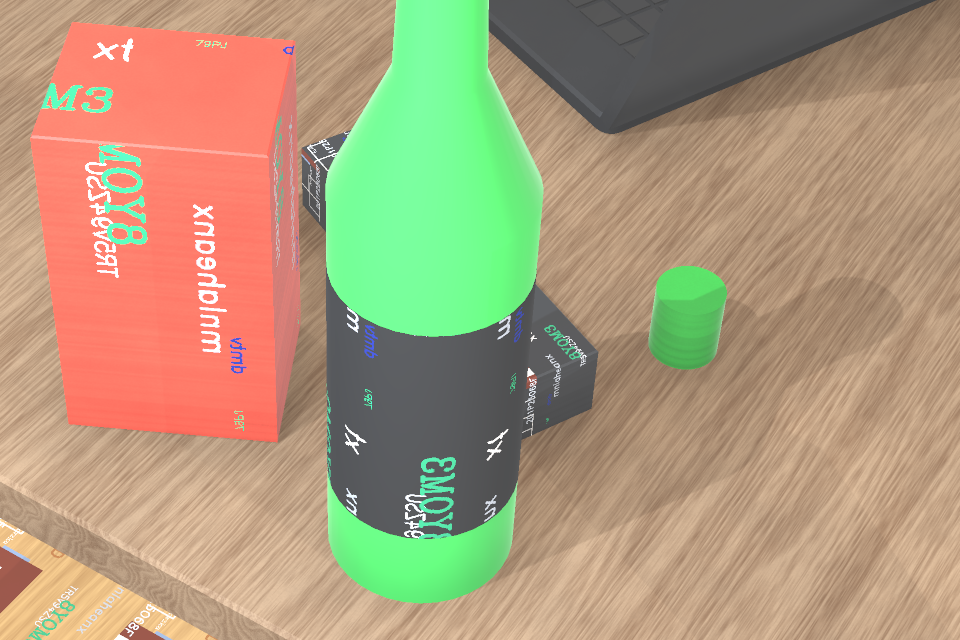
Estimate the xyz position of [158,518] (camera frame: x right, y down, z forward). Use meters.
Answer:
(-0.132, 0.081, 0.856)

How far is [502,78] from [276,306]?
0.278 m

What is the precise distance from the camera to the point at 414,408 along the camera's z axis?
0.752 m

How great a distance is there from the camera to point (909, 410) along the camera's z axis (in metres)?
0.920

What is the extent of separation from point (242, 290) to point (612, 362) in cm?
18.9

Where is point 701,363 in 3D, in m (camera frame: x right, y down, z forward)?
(0.099, 0.019, 0.931)

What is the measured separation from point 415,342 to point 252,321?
0.130 m

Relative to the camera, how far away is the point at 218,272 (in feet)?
2.694

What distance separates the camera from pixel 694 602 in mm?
838

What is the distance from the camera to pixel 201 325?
33.16 inches

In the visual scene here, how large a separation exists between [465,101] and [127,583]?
29.0cm

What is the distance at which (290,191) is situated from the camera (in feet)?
2.811

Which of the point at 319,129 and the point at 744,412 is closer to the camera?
the point at 744,412

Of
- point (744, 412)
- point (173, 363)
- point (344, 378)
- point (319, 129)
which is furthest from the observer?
point (319, 129)

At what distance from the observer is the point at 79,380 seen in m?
0.870

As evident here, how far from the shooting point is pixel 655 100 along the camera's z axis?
1.037 meters

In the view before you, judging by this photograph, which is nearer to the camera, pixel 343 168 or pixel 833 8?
pixel 343 168

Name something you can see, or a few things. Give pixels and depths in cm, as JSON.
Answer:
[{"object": "cylinder", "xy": [687, 317], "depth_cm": 90.9}]
